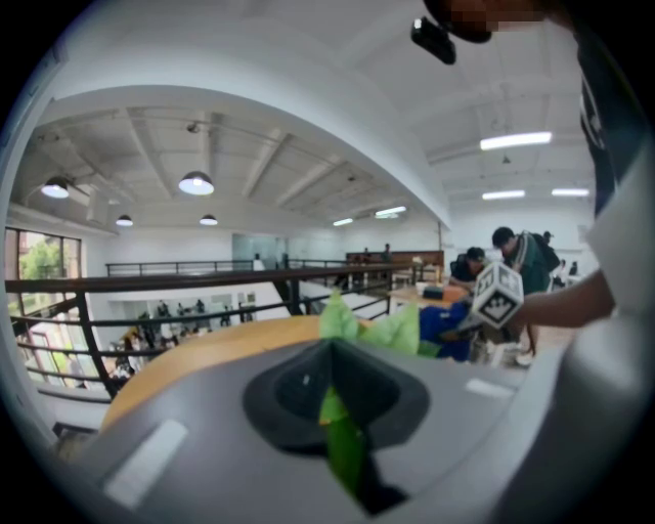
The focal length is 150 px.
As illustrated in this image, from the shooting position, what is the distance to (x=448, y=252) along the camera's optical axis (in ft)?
15.325

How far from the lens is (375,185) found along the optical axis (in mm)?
4498

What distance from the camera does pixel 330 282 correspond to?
17.057 feet

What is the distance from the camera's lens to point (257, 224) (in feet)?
19.958

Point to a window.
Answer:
(41, 268)

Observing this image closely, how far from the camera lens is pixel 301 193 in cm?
523.6

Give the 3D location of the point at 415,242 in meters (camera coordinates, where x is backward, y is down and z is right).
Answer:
(-5.638, -0.824, 3.415)

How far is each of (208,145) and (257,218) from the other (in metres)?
3.909

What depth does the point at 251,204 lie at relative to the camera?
5.791 metres

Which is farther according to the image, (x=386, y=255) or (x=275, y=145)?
(x=386, y=255)

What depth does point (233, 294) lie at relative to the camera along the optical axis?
5.738m

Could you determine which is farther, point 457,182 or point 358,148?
point 457,182

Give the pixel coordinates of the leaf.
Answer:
[344,445]

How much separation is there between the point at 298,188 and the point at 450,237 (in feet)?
18.193

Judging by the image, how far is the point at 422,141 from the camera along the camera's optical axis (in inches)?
99.53

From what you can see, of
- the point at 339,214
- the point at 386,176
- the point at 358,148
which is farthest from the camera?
the point at 339,214

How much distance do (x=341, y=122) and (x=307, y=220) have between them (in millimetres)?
6503

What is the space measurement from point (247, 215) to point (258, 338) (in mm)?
6439

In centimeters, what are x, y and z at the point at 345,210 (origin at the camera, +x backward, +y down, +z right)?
(-680.6, -239.7, 75.3)
